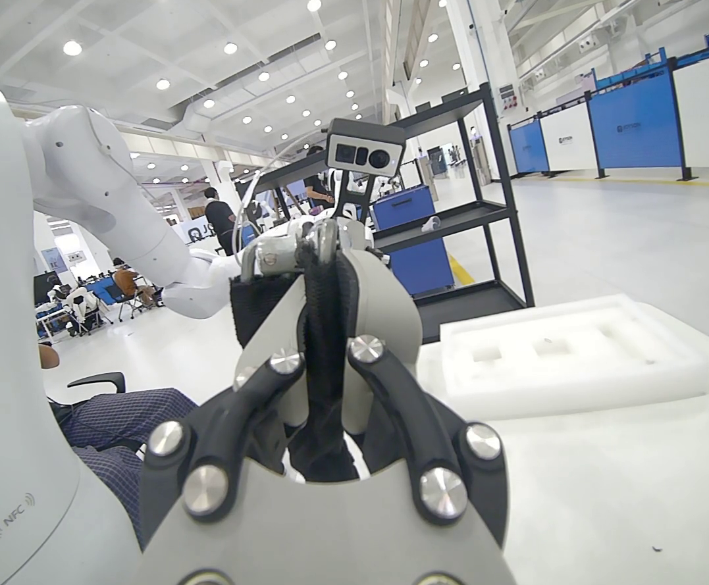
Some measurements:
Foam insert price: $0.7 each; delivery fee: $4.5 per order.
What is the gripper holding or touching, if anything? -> Something black and fabric-like
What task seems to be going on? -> A robot arm handling a dark, soft item
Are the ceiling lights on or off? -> The ceiling lights are on.
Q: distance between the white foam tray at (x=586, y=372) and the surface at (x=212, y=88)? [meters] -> 7.29m
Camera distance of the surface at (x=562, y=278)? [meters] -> 2.07m
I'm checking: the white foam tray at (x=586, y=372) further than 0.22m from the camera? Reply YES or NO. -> YES
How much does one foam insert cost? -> One foam insert costs $0.7.
